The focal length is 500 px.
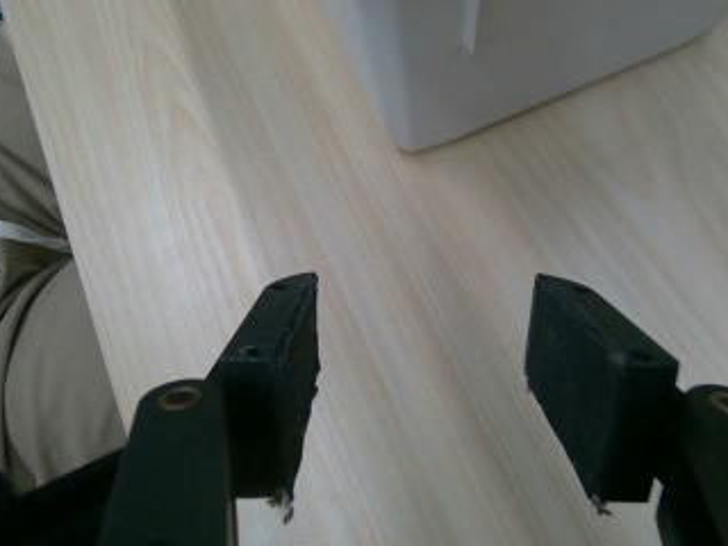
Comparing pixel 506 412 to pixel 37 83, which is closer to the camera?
pixel 506 412

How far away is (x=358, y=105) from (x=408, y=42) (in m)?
0.084

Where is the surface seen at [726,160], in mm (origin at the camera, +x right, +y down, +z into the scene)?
(152, -47, 202)

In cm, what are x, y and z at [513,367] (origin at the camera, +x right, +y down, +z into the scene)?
(5.9, 3.7, 19.3)

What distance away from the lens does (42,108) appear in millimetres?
258

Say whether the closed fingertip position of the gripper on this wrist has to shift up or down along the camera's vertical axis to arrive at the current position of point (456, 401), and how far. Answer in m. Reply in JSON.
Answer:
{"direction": "down", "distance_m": 0.044}

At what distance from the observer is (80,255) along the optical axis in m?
0.232

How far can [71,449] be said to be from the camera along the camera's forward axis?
30.6cm

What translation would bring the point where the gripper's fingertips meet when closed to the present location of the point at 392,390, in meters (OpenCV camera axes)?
(0.000, 0.040, 0.085)

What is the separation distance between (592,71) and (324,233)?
132 millimetres

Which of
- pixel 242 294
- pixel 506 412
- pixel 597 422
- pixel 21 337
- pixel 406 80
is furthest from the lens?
pixel 21 337

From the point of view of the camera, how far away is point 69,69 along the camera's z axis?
262 mm

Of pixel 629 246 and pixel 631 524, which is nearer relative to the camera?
pixel 631 524

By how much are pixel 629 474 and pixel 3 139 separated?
1.478 feet

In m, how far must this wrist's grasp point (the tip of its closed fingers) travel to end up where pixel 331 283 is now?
0.102

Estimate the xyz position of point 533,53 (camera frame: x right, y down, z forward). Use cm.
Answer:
(6.1, -7.9, 17.5)

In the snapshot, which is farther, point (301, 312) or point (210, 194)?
point (210, 194)

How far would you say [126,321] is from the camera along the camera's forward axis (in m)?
0.220

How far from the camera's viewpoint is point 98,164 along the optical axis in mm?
243

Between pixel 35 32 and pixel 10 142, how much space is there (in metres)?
0.136

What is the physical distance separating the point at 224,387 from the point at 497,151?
17.9cm

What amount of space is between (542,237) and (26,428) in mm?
320

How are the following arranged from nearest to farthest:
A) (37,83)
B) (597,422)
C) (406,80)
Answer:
(597,422) → (406,80) → (37,83)

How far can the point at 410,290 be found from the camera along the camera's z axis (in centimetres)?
20.6

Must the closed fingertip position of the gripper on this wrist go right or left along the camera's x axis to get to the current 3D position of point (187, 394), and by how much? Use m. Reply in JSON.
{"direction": "left", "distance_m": 0.036}

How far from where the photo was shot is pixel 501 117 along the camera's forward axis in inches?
8.24

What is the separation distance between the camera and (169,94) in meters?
0.248
